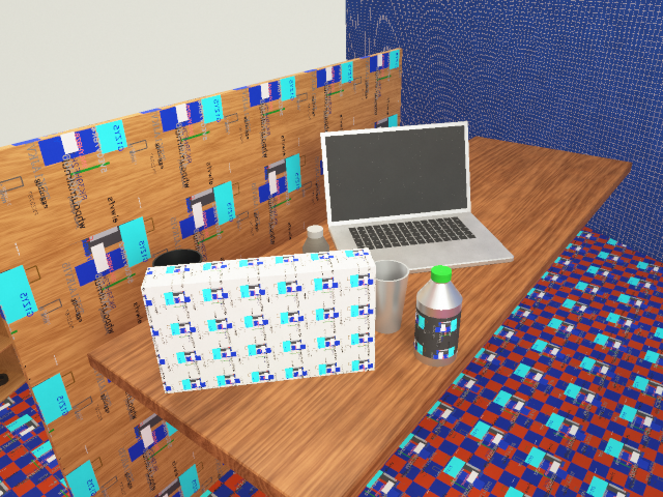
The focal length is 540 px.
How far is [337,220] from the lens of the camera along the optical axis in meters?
1.262

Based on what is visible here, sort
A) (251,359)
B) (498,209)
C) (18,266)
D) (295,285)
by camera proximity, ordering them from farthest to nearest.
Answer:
(498,209) → (18,266) → (251,359) → (295,285)

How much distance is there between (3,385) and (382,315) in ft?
6.559

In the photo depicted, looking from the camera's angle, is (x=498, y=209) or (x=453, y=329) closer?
(x=453, y=329)

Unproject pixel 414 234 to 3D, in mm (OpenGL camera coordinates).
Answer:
(186, 31, -1209)

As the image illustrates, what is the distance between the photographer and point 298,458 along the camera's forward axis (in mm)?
692

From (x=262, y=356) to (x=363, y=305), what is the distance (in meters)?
0.166

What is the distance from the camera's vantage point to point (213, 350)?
77.7 centimetres

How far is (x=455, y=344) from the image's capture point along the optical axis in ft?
2.726

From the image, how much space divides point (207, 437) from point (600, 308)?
7.750 ft

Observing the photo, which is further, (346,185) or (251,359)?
(346,185)

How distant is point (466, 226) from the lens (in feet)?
4.071

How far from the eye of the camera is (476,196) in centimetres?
142.3

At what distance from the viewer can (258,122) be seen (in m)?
1.491

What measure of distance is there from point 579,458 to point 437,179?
118.3 cm

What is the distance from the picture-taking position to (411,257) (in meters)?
1.120

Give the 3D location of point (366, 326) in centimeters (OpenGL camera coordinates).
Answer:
(5.1, -11.5, -79.4)
